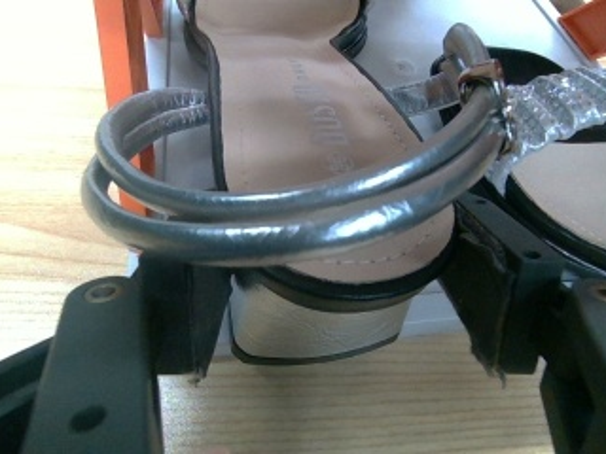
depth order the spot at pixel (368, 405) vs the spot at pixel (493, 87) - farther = the spot at pixel (368, 405)
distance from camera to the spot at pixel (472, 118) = 7.6 centimeters
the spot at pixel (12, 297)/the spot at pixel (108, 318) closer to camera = the spot at pixel (108, 318)
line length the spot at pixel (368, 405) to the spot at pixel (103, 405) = 9.2 centimeters
